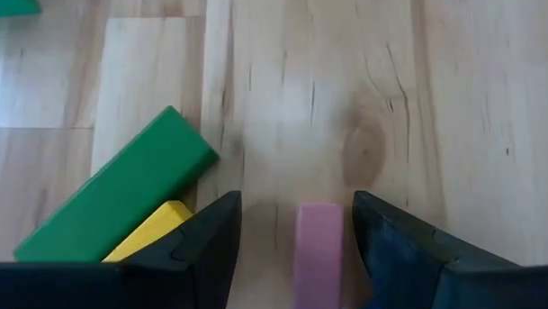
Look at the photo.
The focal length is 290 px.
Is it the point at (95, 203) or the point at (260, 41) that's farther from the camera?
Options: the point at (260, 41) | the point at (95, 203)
the point at (260, 41)

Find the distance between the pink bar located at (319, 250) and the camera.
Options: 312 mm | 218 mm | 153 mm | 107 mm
107 mm

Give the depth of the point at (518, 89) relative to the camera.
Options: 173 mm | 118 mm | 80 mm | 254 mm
118 mm

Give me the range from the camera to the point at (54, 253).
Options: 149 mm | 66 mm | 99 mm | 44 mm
99 mm

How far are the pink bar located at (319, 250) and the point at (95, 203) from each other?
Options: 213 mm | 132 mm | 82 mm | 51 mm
82 mm

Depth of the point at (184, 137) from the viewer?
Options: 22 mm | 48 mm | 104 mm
104 mm

